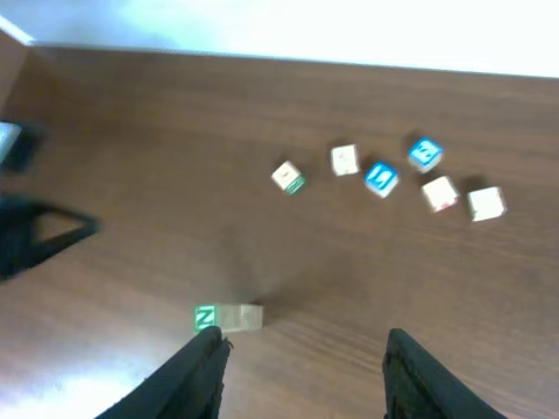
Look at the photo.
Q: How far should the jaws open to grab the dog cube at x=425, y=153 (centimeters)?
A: about 3.7 cm
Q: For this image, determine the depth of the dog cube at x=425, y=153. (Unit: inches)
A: about 19.0 in
